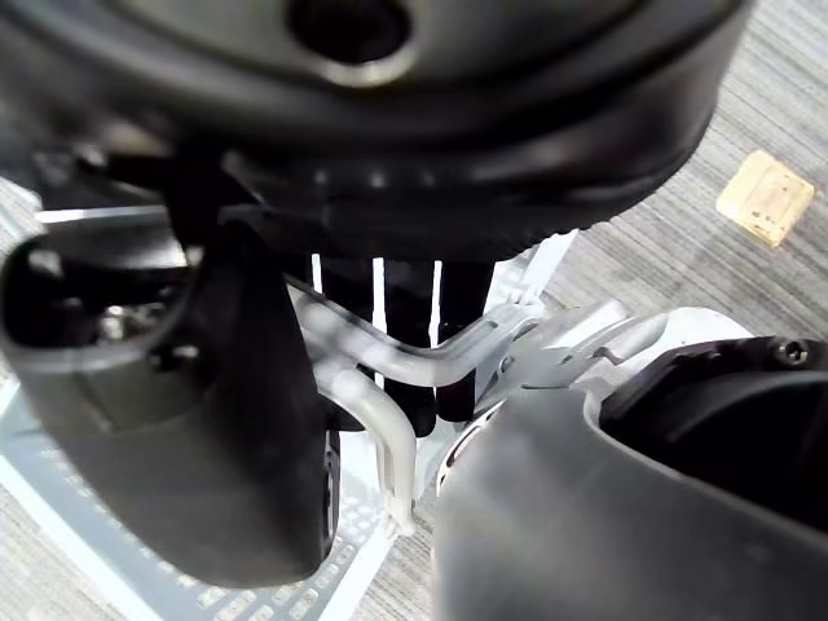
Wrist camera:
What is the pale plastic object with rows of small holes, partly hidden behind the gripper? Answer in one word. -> Basket
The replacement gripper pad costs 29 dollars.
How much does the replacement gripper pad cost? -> The replacement gripper pad costs 29 dollars.
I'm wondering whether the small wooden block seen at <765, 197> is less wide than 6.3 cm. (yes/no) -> No.
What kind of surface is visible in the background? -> It is a grey surface with a streaky, striped texture.
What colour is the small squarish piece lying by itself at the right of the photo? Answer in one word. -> Tan
